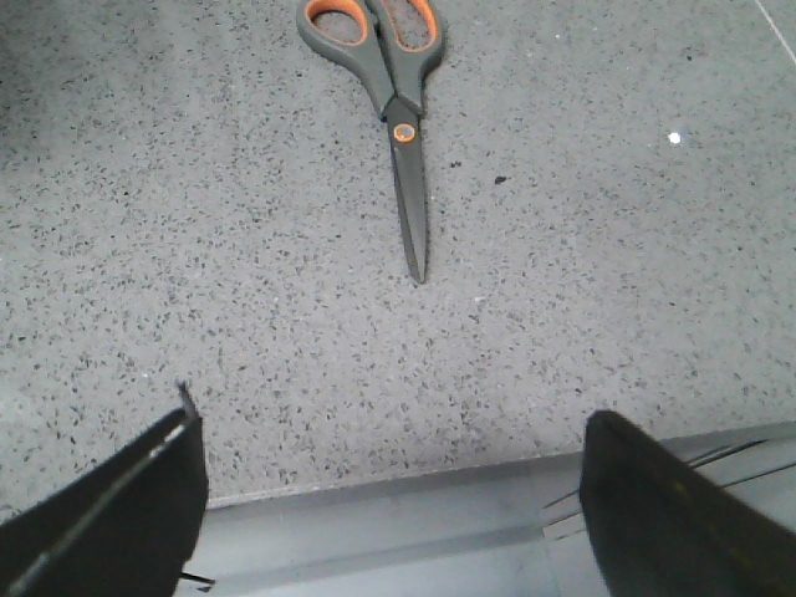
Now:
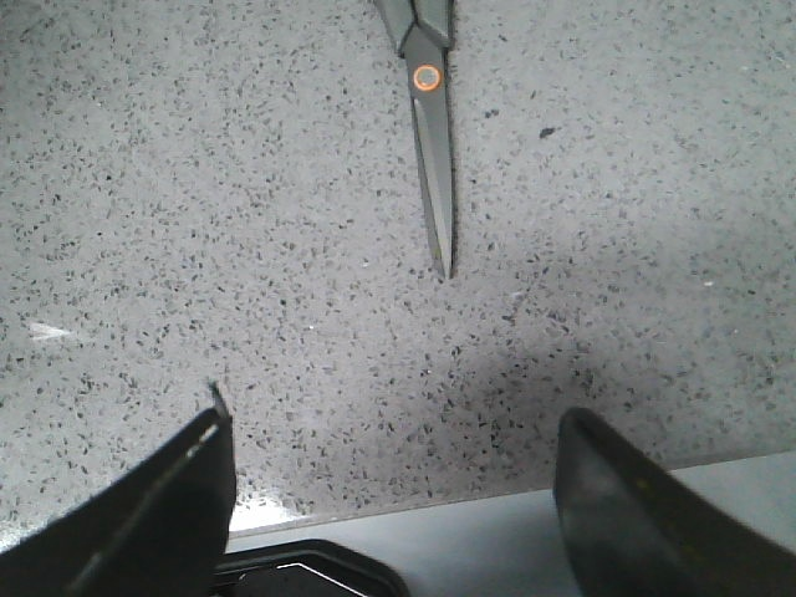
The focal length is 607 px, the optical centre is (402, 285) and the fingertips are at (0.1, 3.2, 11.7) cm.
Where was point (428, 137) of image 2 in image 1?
[406, 175]
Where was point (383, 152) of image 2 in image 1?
[367, 186]
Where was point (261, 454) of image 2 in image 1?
[249, 428]
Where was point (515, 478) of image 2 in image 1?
[483, 451]
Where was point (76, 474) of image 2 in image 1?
[63, 444]
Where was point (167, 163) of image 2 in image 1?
[180, 185]
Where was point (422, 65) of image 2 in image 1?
[401, 123]
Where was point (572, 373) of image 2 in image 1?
[530, 363]
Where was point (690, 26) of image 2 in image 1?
[606, 115]
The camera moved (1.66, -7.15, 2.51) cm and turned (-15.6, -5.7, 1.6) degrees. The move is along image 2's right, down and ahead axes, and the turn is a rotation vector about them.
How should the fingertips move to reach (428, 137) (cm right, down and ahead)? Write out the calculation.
In image 1: (406, 175)
Lens distortion: small
Corrected for the turn = (406, 175) rotated by (15.6, 5.7, -1.6) degrees = (464, -12)
Disparity in y = -12 - 137 = -149 px
Pixels from centre = -12 - 285 = -297 px
Depth = (focal length * move down - pixels from centre * move ahead) / disparity = (607 * (-7.15) - (-297) * 2.51) / (-149) = (-4340.05 - (-745.47)) / (-149) = -3594.58 / (-149) = 24.1 cm
Right of the camera = (x - centre x) * depth / focal length = (428 - 402) * 24.1 / 607 = 1.0 cm
Down from the camera = (y - centre y) * depth / focal length = (137 - 285) * 24.1 / 607 = -5.9 cm
From the fingertips = (right, down, depth) - fingertips = (1.0, -5.9, 24.1) - (0.1, 3.2, 11.7) = (0.9, -9.1, 12.4) cm
Would the fingertips close on that exact spot? no
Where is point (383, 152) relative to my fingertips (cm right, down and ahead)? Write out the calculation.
In image 1: (367, 186)
Lens distortion: small
Corrected for the turn = (367, 186) rotated by (15.6, 5.7, -1.6) degrees = (422, 4)
Disparity in y = 4 - 152 = -148 px
Pixels from centre = 4 - 285 = -281 px
Depth = (focal length * move down - pixels from centre * move ahead) / disparity = (607 * (-7.15) - (-281) * 2.51) / (-148) = (-4340.05 - (-705.31)) / (-148) = -3634.74 / (-148) = 24.6 cm
Right of the camera = (x - centre x) * depth / focal length = (383 - 402) * 24.6 / 607 = -0.8 cm
Down from the camera = (y - centre y) * depth / focal length = (152 - 285) * 24.6 / 607 = -5.4 cm
From the fingertips = (right, down, depth) - fingertips = (-0.8, -5.4, 24.6) - (0.1, 3.2, 11.7) = (-0.9, -8.6, 12.9) cm
Would the fingertips close on that exact spot? no
